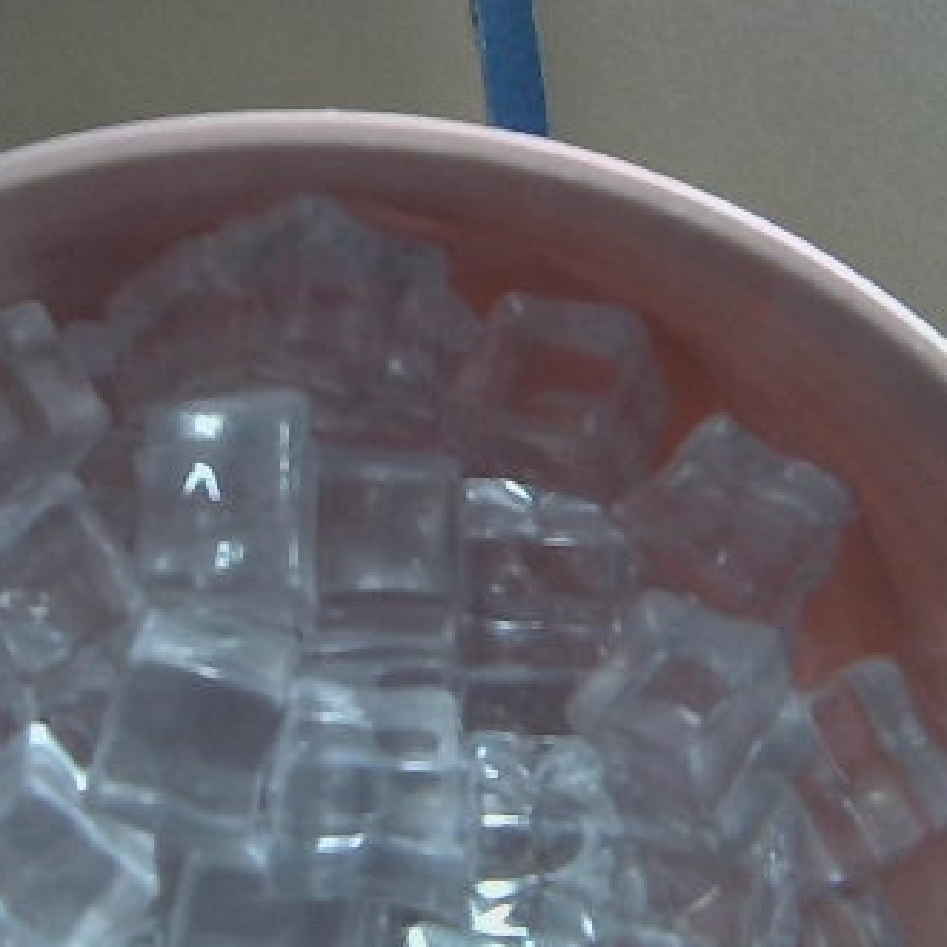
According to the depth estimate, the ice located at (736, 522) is 181 millimeters from the camera.
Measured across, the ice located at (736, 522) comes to 27 millimeters.
